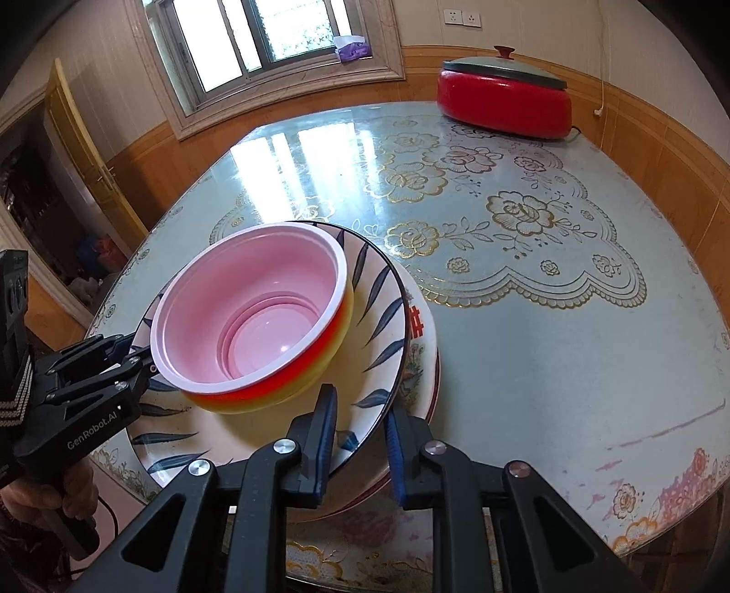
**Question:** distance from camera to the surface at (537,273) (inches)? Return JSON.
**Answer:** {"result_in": 8.7}

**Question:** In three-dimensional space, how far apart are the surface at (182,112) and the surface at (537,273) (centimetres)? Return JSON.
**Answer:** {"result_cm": 196.0}

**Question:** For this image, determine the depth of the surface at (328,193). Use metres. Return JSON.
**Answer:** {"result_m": 0.353}

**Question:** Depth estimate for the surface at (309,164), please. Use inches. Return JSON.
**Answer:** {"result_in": 16.9}

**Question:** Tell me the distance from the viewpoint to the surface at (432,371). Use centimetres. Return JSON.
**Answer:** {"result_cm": 13.5}

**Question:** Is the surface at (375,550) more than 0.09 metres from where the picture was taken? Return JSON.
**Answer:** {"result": true}

